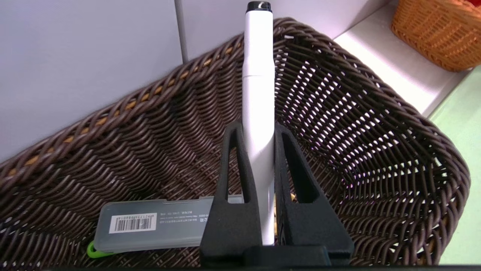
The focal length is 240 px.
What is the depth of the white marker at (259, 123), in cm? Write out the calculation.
True size: about 2.1 cm
Opposite edges: (242, 123), (274, 123)
Size in the image = 274 - 242 = 32 px
Distance = focal length * true size / size in the image = 240 * 2.1 / 32 = 15.8 cm
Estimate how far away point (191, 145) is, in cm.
23.1
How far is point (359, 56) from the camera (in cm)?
35.8
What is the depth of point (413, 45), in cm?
36.9
